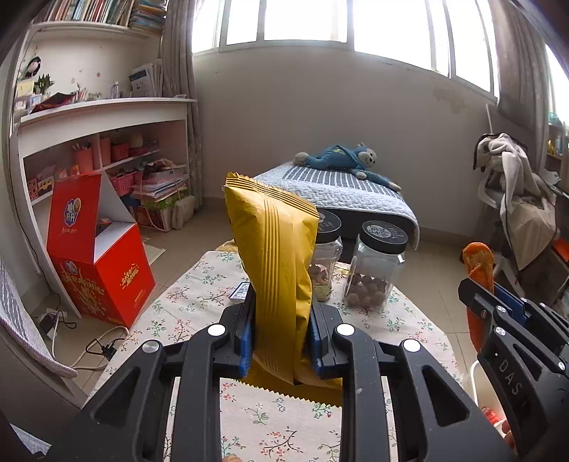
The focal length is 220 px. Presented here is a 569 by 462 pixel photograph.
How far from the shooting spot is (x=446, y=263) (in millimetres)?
979

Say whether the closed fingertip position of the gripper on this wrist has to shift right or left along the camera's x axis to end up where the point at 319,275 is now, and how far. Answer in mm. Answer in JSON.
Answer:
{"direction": "right", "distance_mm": 71}

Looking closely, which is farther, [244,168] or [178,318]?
[244,168]

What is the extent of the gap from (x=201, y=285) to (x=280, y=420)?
1.040 ft

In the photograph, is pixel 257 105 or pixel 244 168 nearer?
pixel 257 105

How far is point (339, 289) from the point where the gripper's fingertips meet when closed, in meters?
0.356

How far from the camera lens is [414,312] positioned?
404mm

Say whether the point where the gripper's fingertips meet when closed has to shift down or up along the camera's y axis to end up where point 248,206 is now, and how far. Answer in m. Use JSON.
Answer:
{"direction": "up", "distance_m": 0.047}

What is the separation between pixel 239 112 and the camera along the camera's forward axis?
3.630 feet

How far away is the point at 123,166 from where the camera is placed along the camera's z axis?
1013 millimetres

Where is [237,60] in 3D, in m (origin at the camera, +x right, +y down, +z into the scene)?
(-0.246, -1.011, 0.949)

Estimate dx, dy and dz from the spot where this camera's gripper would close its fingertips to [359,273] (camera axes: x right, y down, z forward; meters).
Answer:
(0.144, 0.034, 0.246)

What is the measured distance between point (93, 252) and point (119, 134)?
87.3cm

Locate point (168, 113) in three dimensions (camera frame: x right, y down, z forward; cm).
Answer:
(-57.3, -62.5, 89.5)

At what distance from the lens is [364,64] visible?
2.749 ft

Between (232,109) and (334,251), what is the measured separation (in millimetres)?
1124

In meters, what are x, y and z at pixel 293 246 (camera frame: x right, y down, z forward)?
(0.005, 0.005, 0.093)

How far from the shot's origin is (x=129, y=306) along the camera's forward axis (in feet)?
1.934

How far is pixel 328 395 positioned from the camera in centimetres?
7.9

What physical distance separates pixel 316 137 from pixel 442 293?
3.350 feet

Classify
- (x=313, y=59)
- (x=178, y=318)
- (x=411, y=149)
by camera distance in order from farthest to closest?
(x=411, y=149) → (x=313, y=59) → (x=178, y=318)

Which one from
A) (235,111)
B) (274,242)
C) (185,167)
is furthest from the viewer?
(185,167)

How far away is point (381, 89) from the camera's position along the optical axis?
0.883m

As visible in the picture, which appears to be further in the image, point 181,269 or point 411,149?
point 411,149

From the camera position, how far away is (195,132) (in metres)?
1.151

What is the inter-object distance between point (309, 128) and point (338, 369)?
3.950 feet

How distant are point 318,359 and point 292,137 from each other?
1.211 meters
